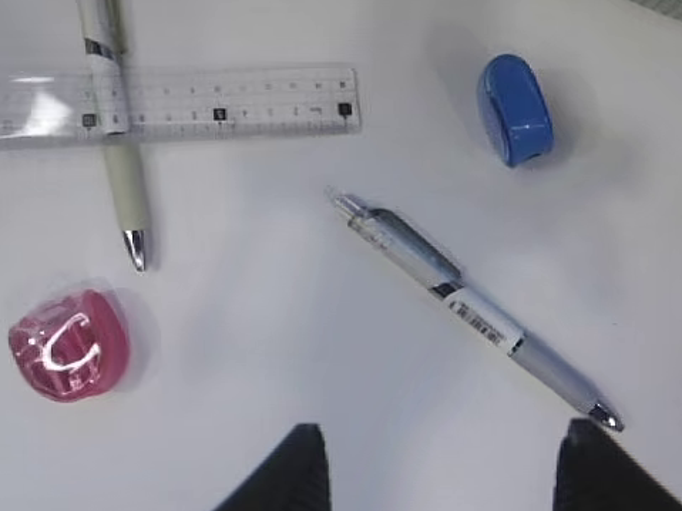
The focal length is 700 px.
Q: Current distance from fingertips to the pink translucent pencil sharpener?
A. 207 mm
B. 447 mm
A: A
